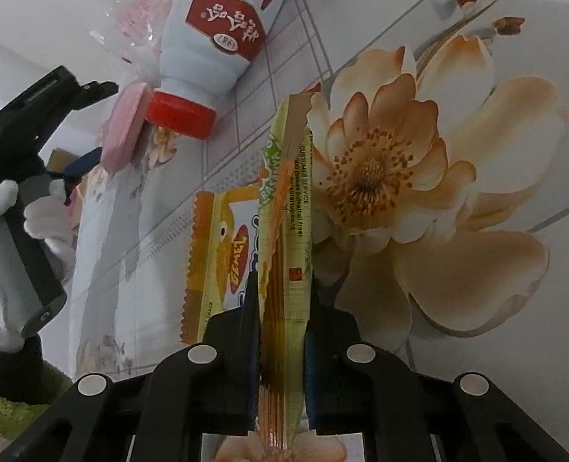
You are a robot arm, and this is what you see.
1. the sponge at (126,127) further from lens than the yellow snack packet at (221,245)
yes
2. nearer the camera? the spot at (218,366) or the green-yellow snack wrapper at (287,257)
Closer: the spot at (218,366)
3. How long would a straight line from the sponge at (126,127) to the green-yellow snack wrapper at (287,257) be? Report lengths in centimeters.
It's about 26.9 centimeters.
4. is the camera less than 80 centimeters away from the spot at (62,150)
no
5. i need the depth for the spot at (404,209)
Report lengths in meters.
That's 0.114 meters.
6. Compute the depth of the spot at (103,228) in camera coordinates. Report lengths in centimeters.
About 37.0 centimeters.
